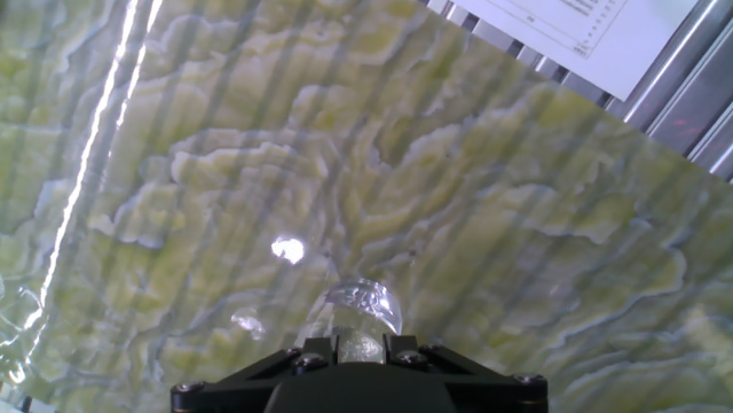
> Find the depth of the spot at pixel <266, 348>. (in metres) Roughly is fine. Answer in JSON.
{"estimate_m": 0.53}
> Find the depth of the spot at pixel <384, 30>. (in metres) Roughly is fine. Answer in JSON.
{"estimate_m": 0.40}
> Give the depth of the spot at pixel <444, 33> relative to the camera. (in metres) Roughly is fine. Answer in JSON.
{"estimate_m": 0.40}
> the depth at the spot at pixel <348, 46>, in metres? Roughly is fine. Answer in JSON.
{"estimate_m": 0.41}
